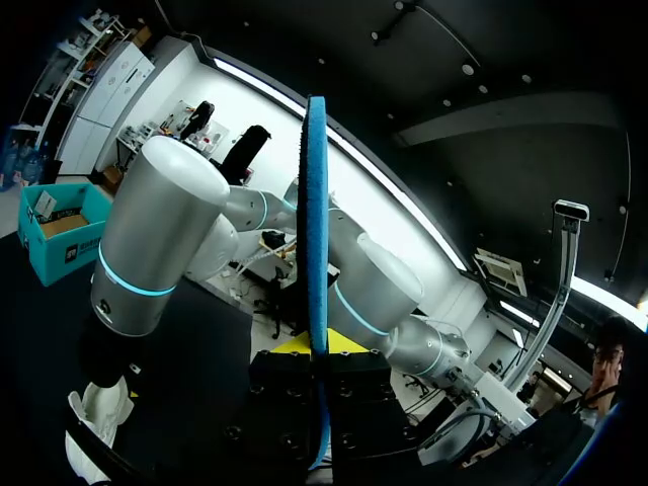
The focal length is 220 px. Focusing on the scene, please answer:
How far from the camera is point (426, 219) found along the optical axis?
10.708ft

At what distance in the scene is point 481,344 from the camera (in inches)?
184.98

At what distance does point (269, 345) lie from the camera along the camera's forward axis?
220.1 centimetres

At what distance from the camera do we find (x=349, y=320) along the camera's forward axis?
29.0 centimetres

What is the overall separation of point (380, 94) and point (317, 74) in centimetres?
97.5

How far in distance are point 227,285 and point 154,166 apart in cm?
292.0

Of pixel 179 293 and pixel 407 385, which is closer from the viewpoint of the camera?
pixel 179 293

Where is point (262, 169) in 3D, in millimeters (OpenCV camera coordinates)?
(-866, -1152, 2895)

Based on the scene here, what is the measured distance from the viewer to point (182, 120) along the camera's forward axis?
2.381 m

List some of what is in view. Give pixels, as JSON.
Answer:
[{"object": "insole", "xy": [317, 224]}]

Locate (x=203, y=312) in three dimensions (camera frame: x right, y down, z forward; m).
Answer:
(-0.470, 0.252, 0.725)

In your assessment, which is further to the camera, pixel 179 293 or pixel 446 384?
pixel 179 293

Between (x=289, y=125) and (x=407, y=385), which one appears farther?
(x=407, y=385)

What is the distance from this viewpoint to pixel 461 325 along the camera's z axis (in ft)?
12.774

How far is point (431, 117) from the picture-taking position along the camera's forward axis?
1777 millimetres

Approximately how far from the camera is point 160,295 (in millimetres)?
149

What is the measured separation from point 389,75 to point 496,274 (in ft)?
11.374

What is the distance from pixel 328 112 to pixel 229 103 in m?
1.568
